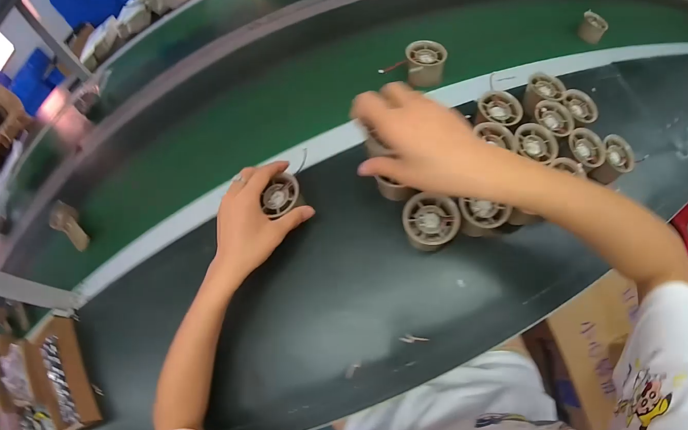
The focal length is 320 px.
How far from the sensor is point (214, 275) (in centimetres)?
30.7

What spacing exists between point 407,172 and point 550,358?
538 mm

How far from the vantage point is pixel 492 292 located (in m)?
0.330

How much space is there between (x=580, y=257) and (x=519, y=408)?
21.6cm

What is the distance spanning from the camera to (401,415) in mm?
370

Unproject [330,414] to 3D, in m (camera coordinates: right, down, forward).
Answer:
(-0.021, 0.225, 0.309)

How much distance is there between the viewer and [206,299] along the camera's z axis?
11.73 inches

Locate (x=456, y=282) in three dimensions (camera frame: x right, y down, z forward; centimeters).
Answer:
(12.9, 7.7, 34.2)

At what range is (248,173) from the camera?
13.15 inches

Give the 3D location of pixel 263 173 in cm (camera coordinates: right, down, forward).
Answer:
(-8.6, -4.5, 33.0)

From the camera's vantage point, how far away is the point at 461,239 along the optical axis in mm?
357

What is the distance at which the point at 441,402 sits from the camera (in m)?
0.361

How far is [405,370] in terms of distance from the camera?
313 millimetres

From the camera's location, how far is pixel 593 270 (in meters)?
0.308
